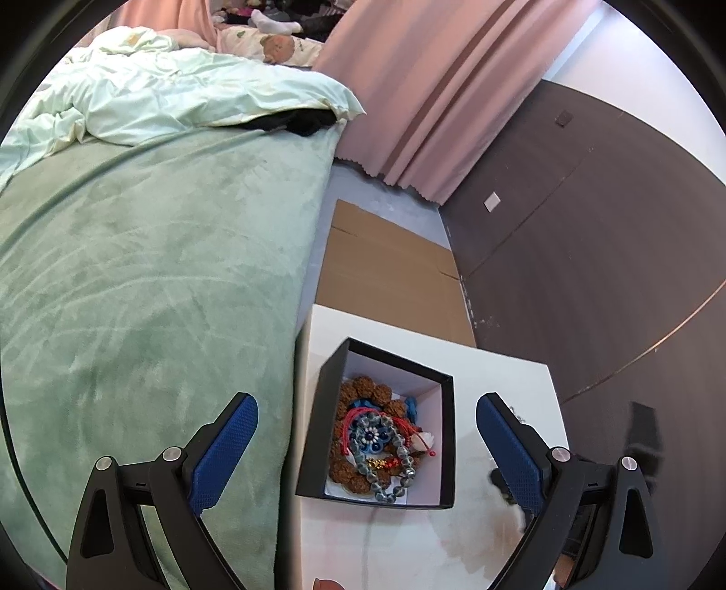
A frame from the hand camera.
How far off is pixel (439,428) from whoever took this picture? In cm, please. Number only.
21.4
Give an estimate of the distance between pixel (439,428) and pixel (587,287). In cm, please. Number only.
81.1
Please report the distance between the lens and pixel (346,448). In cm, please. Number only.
19.2
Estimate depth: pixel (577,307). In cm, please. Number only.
69.9
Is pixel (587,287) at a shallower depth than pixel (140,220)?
no
